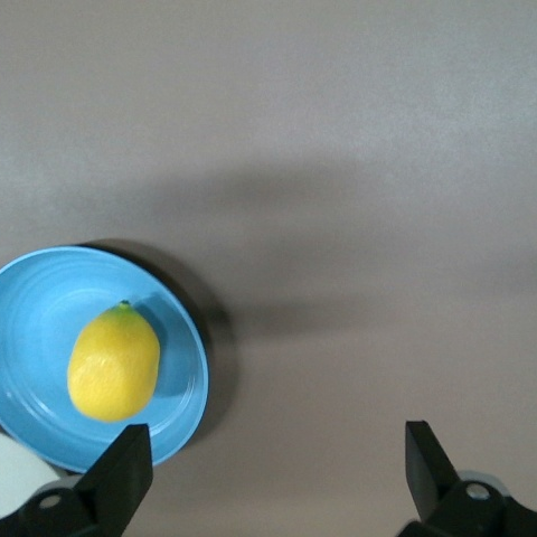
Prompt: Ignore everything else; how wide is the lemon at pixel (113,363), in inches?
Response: The lemon at pixel (113,363) has a width of 3.0 in.

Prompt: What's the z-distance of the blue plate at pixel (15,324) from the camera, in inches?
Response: From the viewpoint of this photo, the blue plate at pixel (15,324) is 13.9 in away.

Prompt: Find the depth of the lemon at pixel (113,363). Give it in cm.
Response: From the viewpoint of this photo, the lemon at pixel (113,363) is 30.0 cm away.

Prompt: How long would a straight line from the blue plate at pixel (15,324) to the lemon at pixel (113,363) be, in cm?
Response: As the crow flies, the blue plate at pixel (15,324) to the lemon at pixel (113,363) is 12.1 cm.

